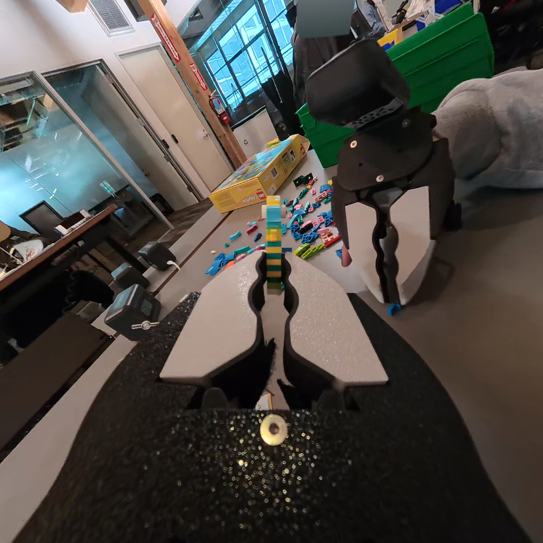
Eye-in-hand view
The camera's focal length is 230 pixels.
### So how far away from us is the grey table at (440,352) in this picture?
15.8cm

### how far away is the blue brick at (393,309) from the camera in this shot
19.5cm

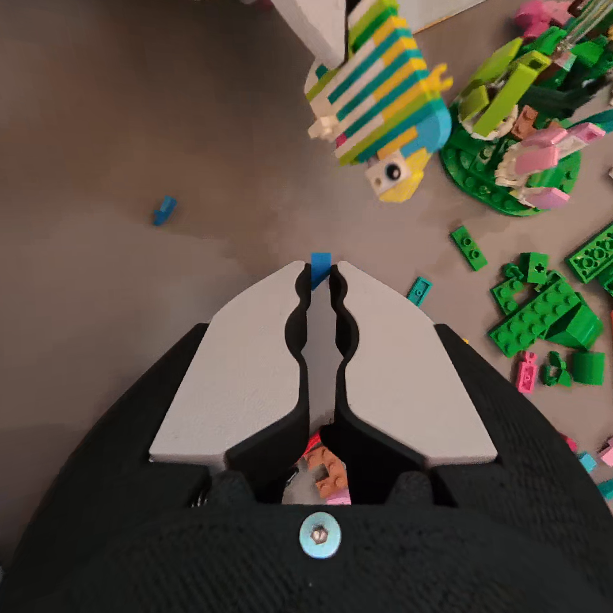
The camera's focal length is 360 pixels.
### So how far away from us is pixel (85,96) in this picture?
17.5cm

### how far away is pixel (66,116) from the camera in this shot
17.6cm

